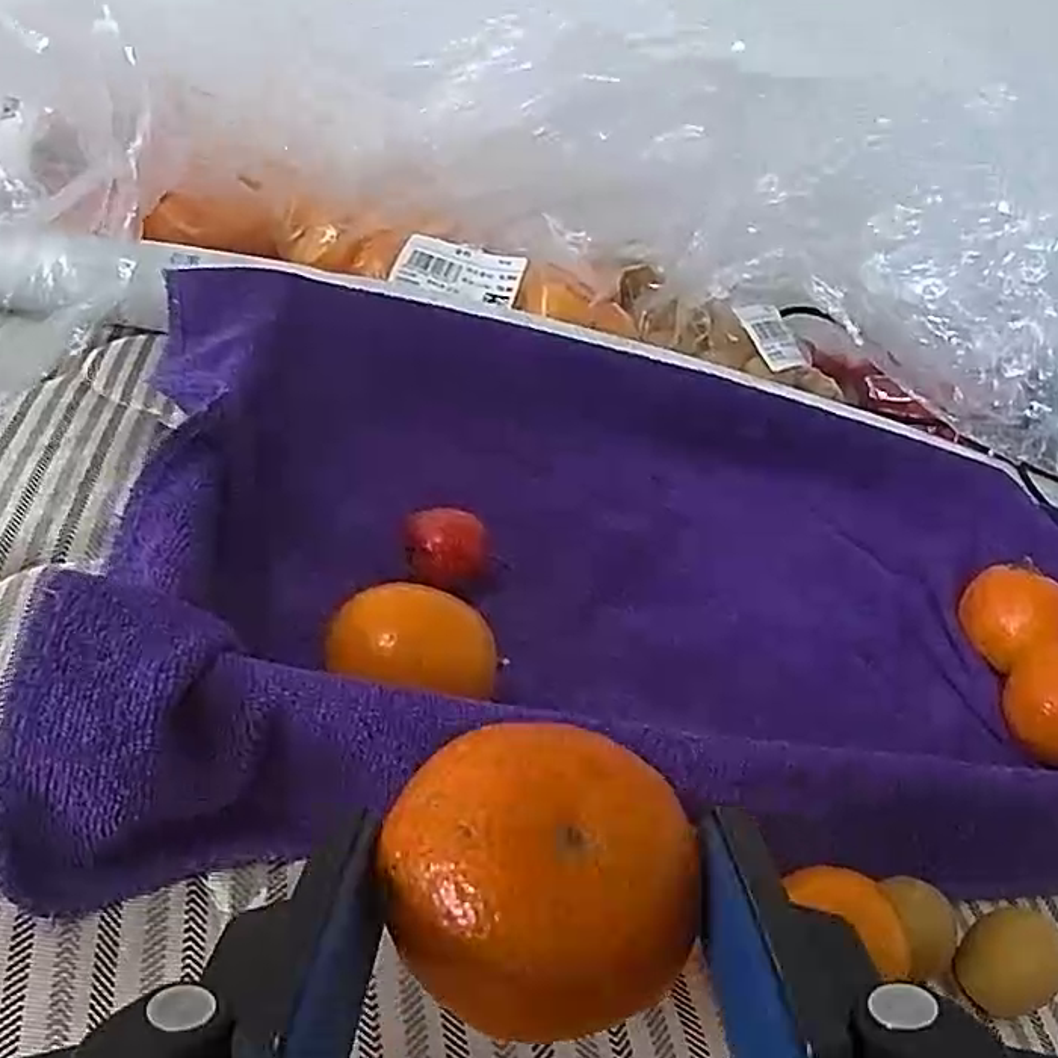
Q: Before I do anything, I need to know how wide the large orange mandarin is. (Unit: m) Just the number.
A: 0.038
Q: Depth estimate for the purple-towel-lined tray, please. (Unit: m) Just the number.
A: 0.326
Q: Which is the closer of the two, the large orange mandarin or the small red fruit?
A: large orange mandarin
